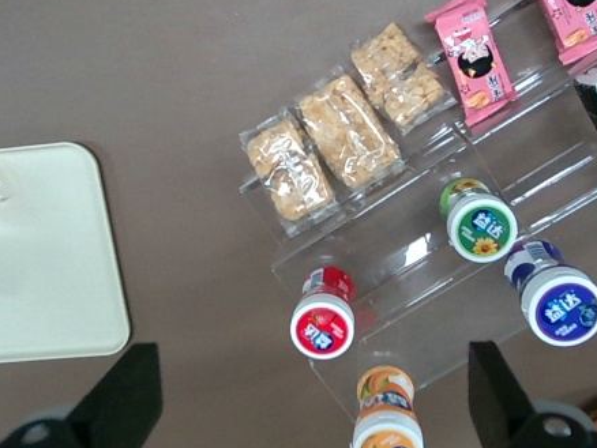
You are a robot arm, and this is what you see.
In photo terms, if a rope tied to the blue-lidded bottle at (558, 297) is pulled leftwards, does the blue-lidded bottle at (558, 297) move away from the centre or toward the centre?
toward the centre
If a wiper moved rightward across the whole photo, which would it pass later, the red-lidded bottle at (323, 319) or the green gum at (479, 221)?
the green gum
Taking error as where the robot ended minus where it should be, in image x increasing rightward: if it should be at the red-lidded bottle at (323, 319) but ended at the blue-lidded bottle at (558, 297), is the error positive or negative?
positive
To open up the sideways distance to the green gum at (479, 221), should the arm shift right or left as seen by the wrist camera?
left
